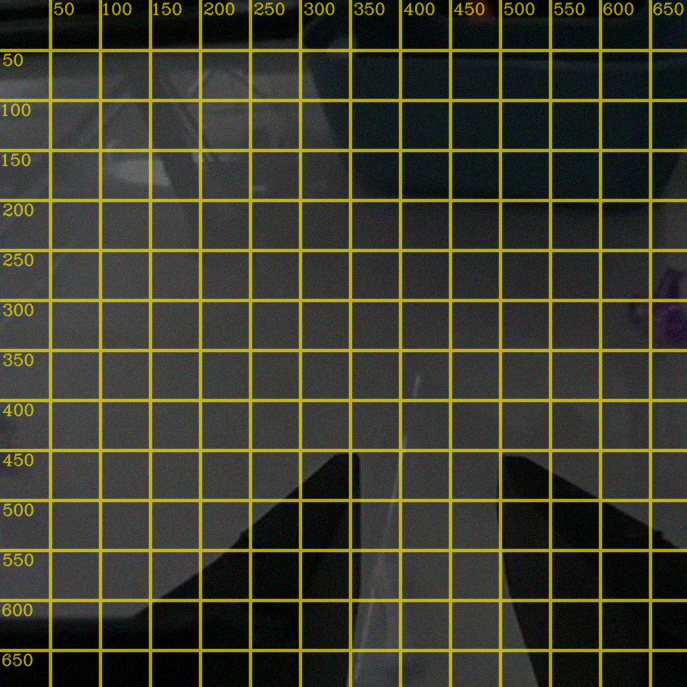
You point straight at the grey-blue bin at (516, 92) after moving 3.9 centimeters right and 6.8 centimeters up.
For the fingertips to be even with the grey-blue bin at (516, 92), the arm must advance 14.4 centimeters.
